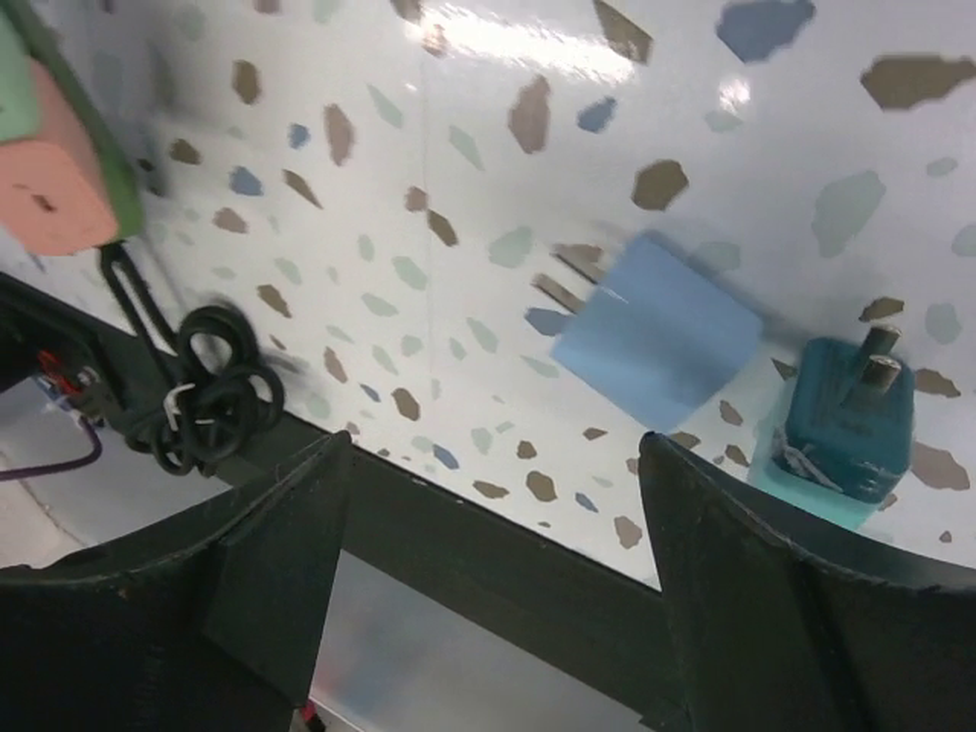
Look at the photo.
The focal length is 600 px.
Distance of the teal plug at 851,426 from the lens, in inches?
~5.3 in
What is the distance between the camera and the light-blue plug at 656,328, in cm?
~15.3 cm
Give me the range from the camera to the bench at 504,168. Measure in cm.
~17.6 cm
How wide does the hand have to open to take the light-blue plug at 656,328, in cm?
~4.1 cm
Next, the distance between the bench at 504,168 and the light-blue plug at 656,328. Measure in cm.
~6.7 cm
